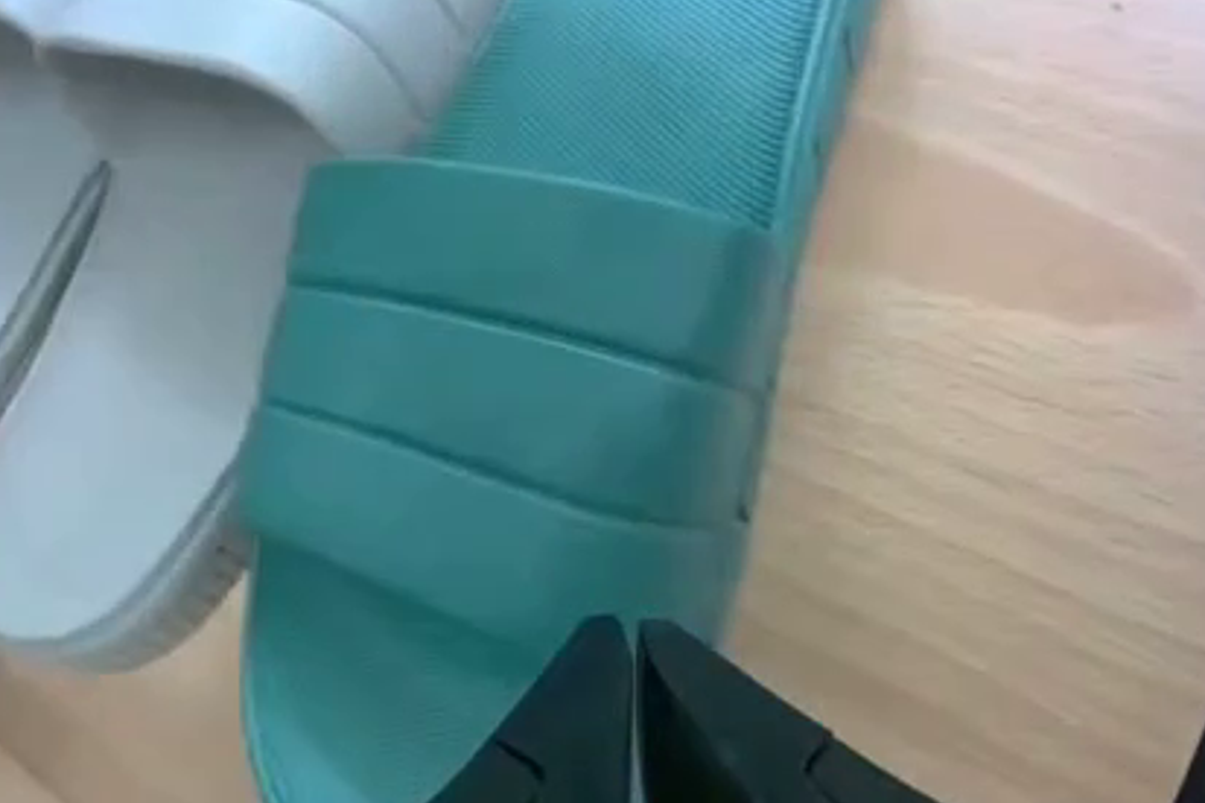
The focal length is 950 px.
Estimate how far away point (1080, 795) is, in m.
0.155
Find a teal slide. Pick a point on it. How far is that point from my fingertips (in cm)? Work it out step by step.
Where the fingertips would meet: pixel (654, 652), depth ≈ 10.9 cm
Teal slide: pixel (503, 456), depth ≈ 15.0 cm
Ahead = object depth − fingertip depth = 15.0 − 10.9 = 4.1 cm
Right of the fingertips ≈ -2.0 cm
Down from the fingertips ≈ -2.4 cm
Distance = √(ahead² + right² + down²) = √(4.1² + (-2.0)² + (-2.4)²) = 5.2 cm
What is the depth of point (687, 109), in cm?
19.1
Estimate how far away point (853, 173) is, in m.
0.206
